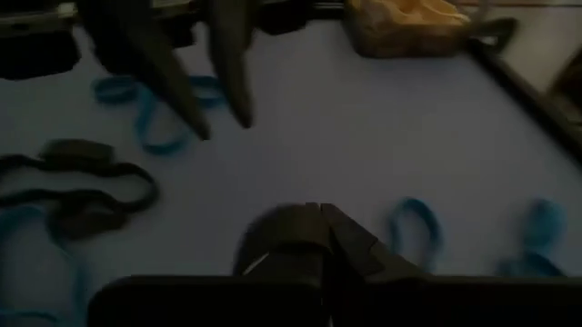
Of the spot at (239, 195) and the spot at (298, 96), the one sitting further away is the spot at (298, 96).
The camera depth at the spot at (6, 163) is 27 cm.
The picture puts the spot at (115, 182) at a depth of 27 cm.
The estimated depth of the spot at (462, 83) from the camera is 43 cm.
